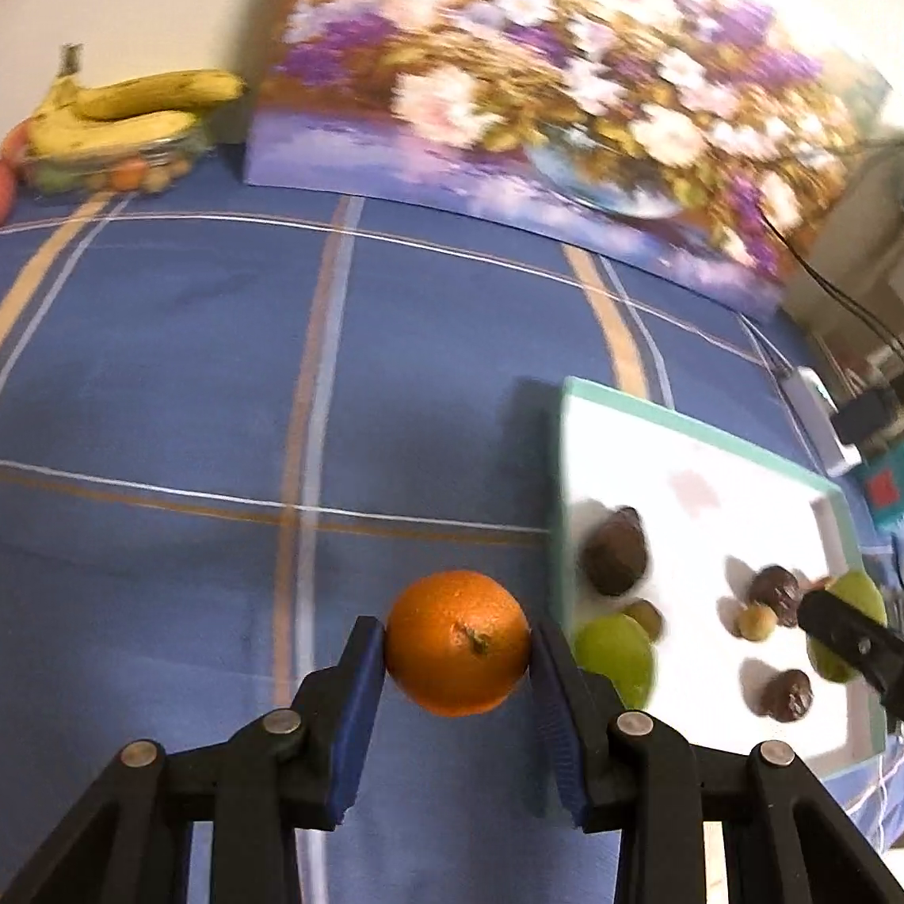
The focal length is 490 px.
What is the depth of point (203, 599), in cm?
18.2
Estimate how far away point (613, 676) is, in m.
0.183
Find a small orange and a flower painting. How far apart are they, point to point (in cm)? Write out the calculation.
Small orange: pixel (459, 638), depth ≈ 11.3 cm
Flower painting: pixel (652, 106), depth ≈ 29.2 cm
Gap in the image plane ≈ 41.5 cm
Depth gap = 29.2 - 11.3 = 17.9 cm
Straight-line distance = √(gap in the image plane² + depth gap²) = √(41.5² + 17.9²) = 45.2 cm
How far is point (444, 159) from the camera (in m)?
0.332
